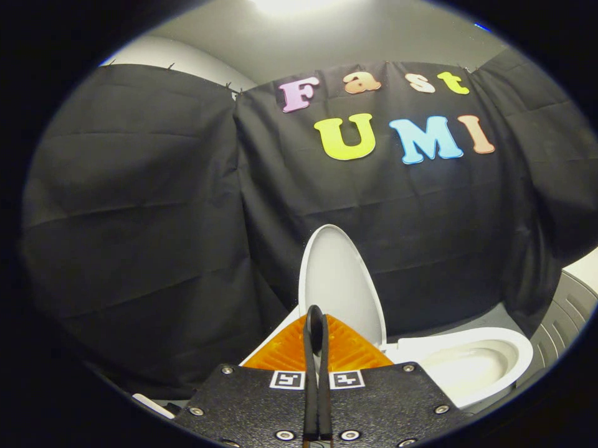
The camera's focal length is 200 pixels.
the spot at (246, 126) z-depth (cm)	108.6
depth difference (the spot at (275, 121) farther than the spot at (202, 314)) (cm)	31.0
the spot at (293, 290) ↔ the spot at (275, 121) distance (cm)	112.7
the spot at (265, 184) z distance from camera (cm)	108.3
